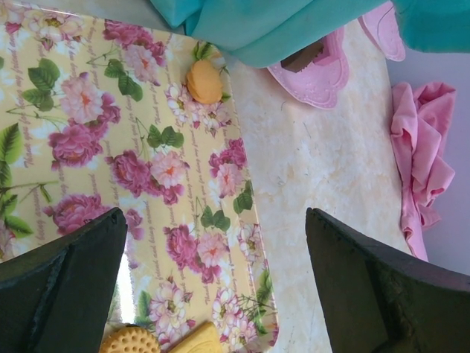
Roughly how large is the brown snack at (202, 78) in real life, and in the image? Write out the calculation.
Physical size: about 3.9 cm
Edges: (198, 61), (210, 104)
Apparent size = sqrt((210 - 198)^2 + (104 - 61)^2) = 45 px
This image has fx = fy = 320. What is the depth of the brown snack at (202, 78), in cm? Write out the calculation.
Distance from the camera = focal length * physical size / apparent size = 320 * 3.9 / 45 = 27.7 cm
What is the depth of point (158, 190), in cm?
25.6
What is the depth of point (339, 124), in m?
0.498
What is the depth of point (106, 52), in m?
0.247
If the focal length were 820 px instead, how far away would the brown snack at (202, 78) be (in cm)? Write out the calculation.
Distance from the camera = focal length * physical size / apparent size = 820 * 3.9 / 45 = 71.1 cm
